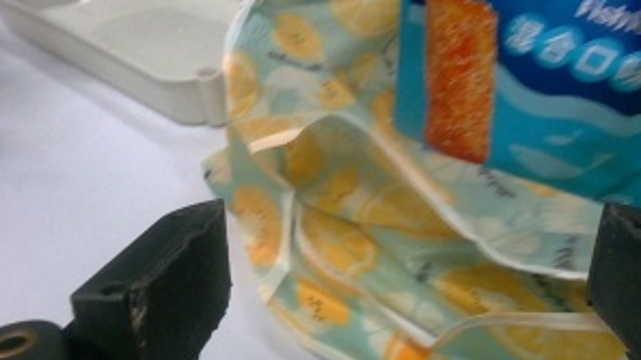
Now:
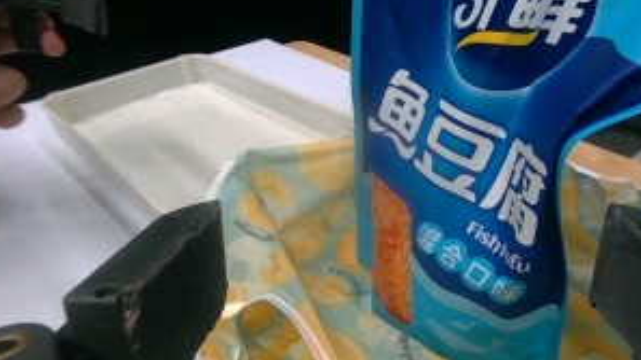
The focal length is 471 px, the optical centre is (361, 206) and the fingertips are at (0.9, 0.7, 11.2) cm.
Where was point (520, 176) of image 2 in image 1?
out of view
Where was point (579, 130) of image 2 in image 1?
out of view
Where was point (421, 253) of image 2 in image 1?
[513, 56]
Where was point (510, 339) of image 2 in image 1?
[619, 149]
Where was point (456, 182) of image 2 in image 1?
out of view
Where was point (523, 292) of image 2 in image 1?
out of view
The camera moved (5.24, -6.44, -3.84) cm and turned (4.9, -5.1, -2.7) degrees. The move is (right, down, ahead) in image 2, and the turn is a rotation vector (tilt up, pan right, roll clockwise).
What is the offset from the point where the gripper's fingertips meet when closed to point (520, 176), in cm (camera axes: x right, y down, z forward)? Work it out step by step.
In image 1: out of view, so can't triangulate
Estimated depth: about 18.5 cm
Right of the camera = (x - centre x) * depth / focal length = (520 - 361) * 18.5 / 471 = 6.2 cm
Down from the camera = (y - centre y) * depth / focal length = (176 - 206) * 18.5 / 471 = -1.2 cm
From the fingertips = (right, down, depth) - fingertips = (6.2, -1.2, 18.5) - (0.9, 0.7, 11.2) = (5.3, -1.9, 7.3) cm
Is that point where the fingertips would close? no
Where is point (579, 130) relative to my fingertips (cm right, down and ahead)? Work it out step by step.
In image 1: out of view, so can't triangulate
Estimated depth: about 15.4 cm
Right of the camera = (x - centre x) * depth / focal length = (579 - 361) * 15.4 / 471 = 7.1 cm
Down from the camera = (y - centre y) * depth / focal length = (130 - 206) * 15.4 / 471 = -2.5 cm
From the fingertips = (right, down, depth) - fingertips = (7.1, -2.5, 15.4) - (0.9, 0.7, 11.2) = (6.2, -3.2, 4.2) cm
Is that point where the fingertips would close? no
